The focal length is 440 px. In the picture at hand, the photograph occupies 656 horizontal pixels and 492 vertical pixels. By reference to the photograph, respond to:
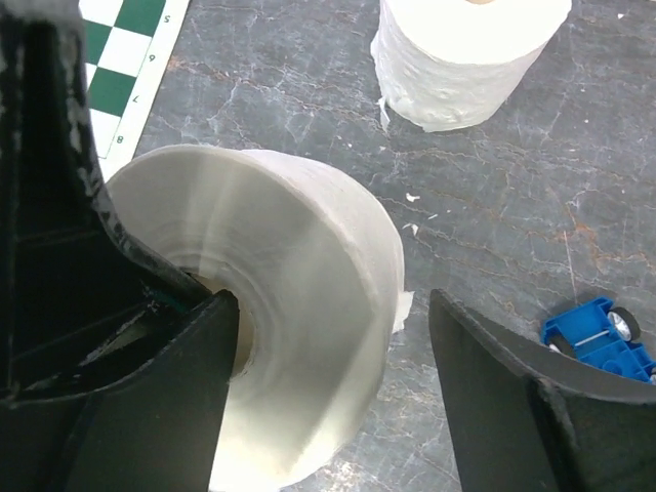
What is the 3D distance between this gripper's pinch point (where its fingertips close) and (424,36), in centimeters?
18.6

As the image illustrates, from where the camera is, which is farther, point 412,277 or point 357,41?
point 357,41

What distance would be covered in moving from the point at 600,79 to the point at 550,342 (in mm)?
219

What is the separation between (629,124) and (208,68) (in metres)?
0.347

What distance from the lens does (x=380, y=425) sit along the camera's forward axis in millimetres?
329

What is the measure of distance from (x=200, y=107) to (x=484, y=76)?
22.4 cm

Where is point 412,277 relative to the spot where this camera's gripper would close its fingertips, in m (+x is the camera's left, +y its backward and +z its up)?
(-0.063, -0.192, -0.007)

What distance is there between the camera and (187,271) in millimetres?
136

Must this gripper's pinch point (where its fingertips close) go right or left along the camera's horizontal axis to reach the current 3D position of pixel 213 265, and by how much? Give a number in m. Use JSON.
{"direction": "left", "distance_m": 0.036}

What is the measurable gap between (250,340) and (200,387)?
0.032 m

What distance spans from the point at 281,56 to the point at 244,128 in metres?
0.069

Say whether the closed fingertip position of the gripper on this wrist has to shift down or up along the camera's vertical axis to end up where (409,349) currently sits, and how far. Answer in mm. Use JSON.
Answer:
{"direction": "down", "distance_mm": 61}

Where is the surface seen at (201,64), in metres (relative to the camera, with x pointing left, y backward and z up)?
(0.106, -0.372, 0.152)

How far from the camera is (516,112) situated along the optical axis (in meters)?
0.354

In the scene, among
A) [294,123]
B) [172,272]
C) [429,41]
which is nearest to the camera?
[172,272]

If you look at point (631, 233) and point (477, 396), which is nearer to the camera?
point (477, 396)

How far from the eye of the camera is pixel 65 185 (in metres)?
0.067

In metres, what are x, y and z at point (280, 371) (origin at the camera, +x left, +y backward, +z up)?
(0.014, -0.133, -0.038)

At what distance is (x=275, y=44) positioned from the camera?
1.218 ft

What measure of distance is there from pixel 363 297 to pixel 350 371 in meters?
0.023

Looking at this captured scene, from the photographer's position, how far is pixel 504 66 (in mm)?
260

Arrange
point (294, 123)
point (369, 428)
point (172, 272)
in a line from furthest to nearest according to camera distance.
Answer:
point (294, 123), point (369, 428), point (172, 272)

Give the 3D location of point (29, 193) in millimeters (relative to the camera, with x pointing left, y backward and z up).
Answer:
(44, -65, 8)

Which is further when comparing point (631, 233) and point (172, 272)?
point (631, 233)

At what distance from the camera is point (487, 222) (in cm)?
34.4

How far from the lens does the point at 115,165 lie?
0.364 m

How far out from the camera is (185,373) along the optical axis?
9.6 centimetres
